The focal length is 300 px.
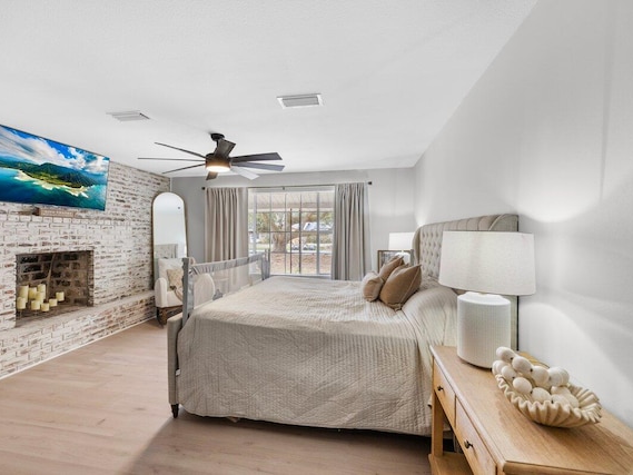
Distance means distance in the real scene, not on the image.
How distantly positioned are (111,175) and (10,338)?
2.36 m

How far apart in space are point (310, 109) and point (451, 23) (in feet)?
4.16

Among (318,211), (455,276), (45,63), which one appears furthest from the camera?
(318,211)

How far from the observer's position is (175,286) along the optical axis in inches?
173

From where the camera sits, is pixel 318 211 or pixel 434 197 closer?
pixel 434 197

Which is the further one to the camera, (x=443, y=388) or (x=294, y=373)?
(x=294, y=373)

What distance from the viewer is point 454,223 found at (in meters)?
2.35

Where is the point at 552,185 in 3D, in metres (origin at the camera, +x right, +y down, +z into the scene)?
(1.04, -0.23, 1.35)

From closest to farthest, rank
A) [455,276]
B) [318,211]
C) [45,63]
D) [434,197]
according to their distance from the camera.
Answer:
[455,276], [45,63], [434,197], [318,211]

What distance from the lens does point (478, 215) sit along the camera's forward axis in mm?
2141

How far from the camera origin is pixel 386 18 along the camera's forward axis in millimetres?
1490

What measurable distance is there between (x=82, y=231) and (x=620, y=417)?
4.89 meters

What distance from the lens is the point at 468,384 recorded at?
1.20 meters

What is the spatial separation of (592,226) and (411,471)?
155 cm

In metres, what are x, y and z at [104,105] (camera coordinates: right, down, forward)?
(-1.77, -1.10, 2.45)

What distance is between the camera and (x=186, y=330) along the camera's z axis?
210 cm

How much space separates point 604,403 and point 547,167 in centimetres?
95

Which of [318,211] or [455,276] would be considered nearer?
[455,276]

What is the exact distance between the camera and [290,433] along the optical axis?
200 centimetres

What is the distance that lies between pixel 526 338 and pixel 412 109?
76.7 inches

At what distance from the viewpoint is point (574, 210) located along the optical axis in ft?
3.97

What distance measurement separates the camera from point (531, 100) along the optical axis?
4.95ft

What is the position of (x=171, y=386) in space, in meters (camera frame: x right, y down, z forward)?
(-1.03, 1.06, 2.11)
